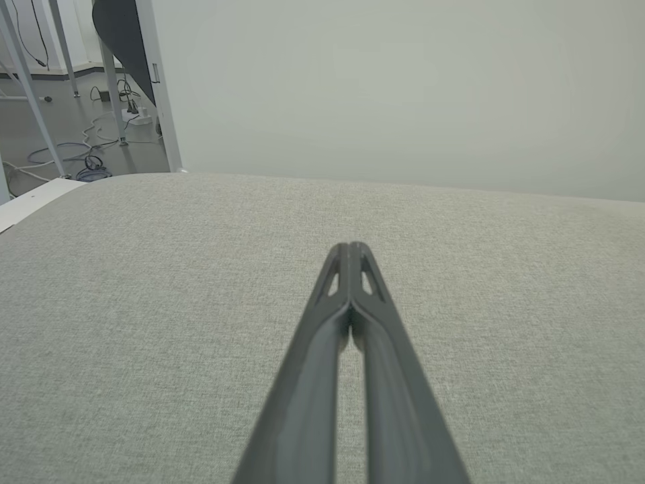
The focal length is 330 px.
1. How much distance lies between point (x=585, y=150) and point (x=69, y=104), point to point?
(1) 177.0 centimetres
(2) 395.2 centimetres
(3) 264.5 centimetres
(3)
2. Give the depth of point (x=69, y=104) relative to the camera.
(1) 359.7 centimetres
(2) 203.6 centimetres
(2)
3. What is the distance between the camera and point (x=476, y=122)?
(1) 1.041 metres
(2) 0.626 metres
(2)
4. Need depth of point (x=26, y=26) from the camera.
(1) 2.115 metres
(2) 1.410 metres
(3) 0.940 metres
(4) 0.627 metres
(1)
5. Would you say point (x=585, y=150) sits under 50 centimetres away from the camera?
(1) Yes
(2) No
(2)
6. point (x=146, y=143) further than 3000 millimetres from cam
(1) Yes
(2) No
(2)
